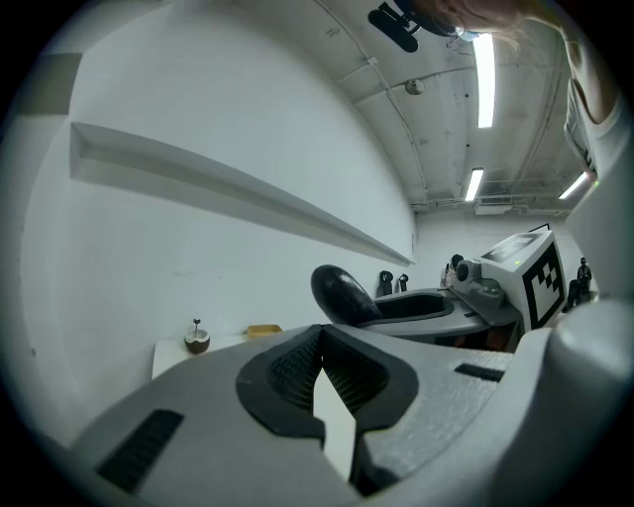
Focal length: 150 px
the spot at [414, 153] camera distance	194 centimetres
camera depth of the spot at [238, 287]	68 centimetres
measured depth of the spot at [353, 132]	130 centimetres
